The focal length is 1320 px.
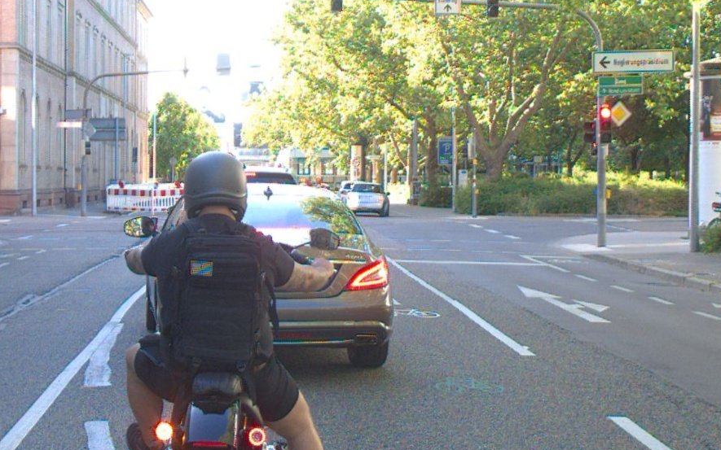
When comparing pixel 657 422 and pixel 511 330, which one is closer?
pixel 657 422

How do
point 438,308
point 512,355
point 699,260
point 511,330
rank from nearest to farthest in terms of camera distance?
point 512,355, point 511,330, point 438,308, point 699,260

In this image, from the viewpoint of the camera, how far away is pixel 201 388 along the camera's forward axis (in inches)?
194

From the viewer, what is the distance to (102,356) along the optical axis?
11236 millimetres

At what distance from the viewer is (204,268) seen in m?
4.81

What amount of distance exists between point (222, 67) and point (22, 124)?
8.02m

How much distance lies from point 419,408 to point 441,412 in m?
0.26

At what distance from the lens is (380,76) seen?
7027 centimetres

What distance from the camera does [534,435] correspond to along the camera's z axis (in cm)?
797

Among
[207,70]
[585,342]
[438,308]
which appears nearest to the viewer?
[585,342]

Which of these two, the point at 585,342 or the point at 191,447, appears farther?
the point at 585,342

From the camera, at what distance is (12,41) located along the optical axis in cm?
4724

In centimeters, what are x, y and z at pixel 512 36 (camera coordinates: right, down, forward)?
(680, -809, 5916)

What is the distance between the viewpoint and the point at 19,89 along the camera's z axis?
157 feet

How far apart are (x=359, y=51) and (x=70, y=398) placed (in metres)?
62.8

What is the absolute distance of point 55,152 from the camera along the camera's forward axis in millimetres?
56688

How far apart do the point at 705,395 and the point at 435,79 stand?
46.8m

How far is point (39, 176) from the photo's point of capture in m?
52.4

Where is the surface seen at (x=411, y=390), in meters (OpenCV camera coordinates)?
(0.36, 1.13, 9.53)

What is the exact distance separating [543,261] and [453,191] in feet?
118

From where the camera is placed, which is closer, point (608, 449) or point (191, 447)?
point (191, 447)

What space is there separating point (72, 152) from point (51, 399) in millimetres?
52143

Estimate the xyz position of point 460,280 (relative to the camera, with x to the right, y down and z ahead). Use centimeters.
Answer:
(151, 80, 2013)
